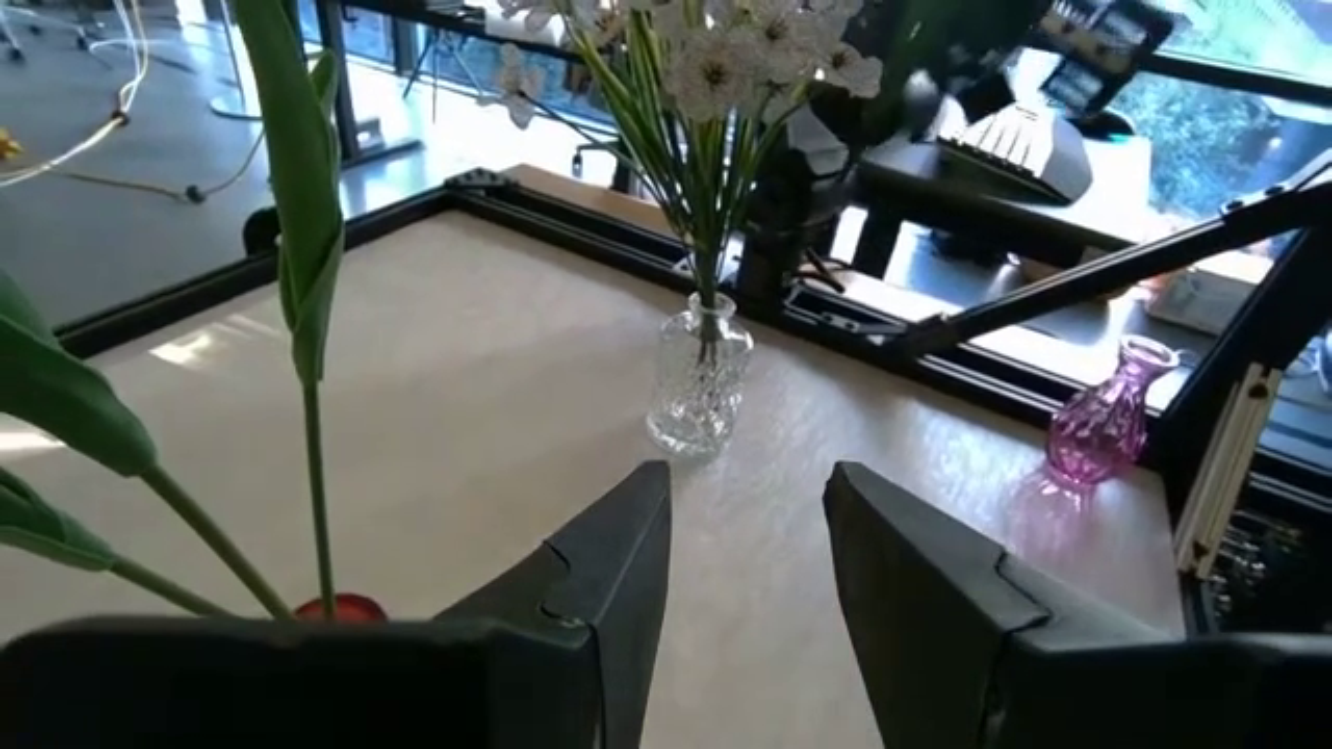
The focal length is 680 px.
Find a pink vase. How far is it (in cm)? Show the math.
Pixel: (1097, 425)
Endpoints: (1060, 477), (1171, 349)
Span in pixels = √((1171 - 1060)² + (477 - 349)²) = 169 px
Physical span ≈ 11.7 cm
Distance = focal length · physical span / span in pixels = 680 · 11.7 / 169 = 47.1 cm
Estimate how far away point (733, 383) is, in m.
0.46
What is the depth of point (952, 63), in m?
0.40
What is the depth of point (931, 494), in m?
0.48
